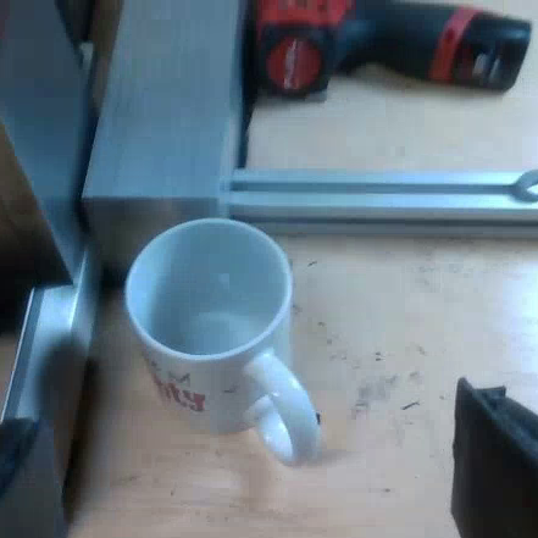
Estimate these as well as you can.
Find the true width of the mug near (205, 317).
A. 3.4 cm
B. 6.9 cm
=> B
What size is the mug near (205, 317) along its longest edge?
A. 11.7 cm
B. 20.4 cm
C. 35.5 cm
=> A
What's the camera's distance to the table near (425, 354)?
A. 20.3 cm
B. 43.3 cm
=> B
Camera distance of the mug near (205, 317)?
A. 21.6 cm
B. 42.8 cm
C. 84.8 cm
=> B
